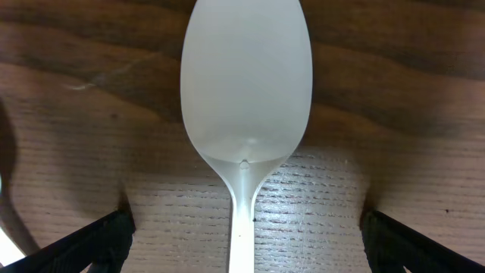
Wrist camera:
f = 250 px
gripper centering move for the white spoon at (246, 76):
0.2 centimetres right and 5.7 centimetres up
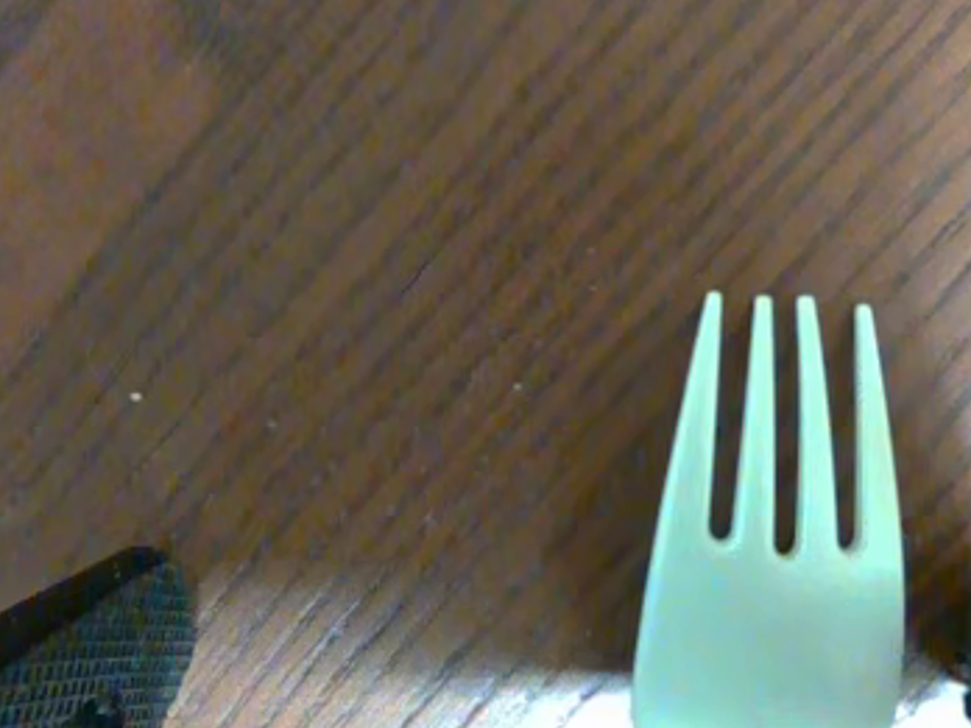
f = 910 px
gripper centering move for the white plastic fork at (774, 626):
2.0 centimetres right and 0.6 centimetres up
